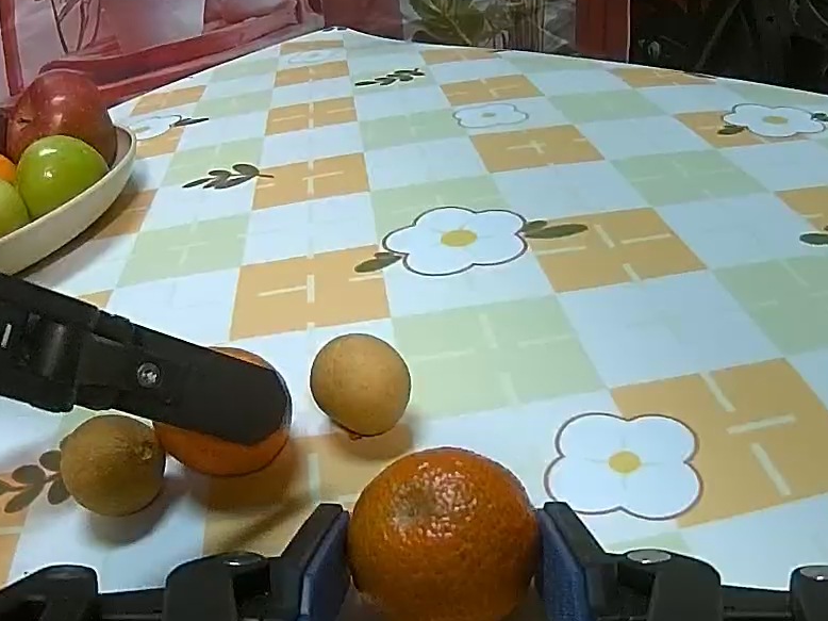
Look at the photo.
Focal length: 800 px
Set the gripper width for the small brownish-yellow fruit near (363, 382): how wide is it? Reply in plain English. I'd put it at 0.027m.
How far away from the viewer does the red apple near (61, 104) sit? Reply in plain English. 0.358m, roughly.
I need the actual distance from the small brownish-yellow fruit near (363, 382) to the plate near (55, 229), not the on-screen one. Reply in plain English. I'd say 0.194m.
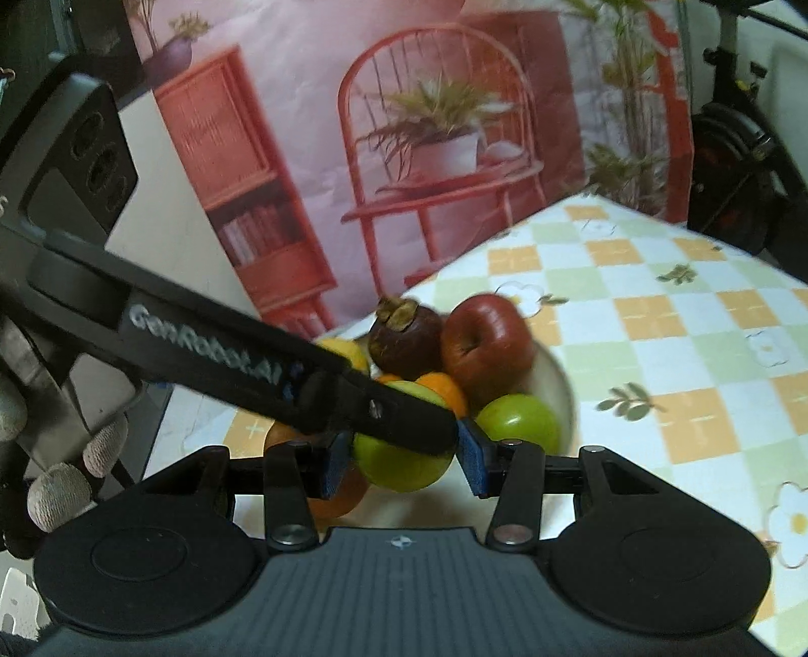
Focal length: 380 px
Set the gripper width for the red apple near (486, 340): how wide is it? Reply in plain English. I'd put it at 0.053m.
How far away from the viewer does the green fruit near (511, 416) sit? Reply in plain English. 0.177m, roughly.
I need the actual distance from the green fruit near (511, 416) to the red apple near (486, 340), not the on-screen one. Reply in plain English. I'd say 0.048m.
